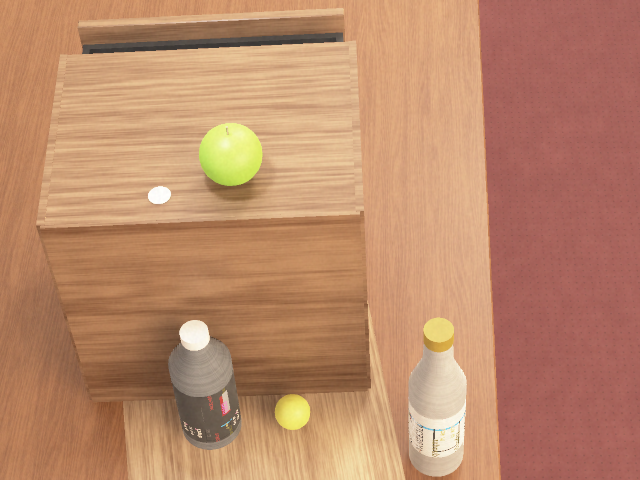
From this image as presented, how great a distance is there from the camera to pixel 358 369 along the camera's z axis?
1640 mm

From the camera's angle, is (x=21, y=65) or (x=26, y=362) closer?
(x=26, y=362)

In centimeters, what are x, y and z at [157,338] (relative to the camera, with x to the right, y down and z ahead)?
(-17.6, 10.7, 158.9)

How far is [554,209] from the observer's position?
9.056 ft

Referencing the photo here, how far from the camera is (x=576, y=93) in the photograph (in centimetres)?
295.2

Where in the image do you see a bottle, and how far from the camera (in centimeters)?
[437, 404], 149.1 centimeters

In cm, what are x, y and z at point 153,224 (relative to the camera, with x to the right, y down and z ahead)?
(-16.4, -1.5, 144.1)

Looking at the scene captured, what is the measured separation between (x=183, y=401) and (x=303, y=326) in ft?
0.498

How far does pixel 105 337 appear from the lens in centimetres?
158.6

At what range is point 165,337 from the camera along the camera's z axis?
1.588 meters

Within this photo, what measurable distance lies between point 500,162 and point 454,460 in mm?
1332

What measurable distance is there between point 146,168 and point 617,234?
1428mm

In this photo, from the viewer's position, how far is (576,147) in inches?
112.53

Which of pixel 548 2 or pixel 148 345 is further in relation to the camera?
pixel 548 2

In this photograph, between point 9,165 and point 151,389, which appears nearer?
point 151,389

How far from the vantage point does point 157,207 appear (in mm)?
1453

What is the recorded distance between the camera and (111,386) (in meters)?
1.659

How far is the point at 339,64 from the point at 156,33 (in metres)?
0.226
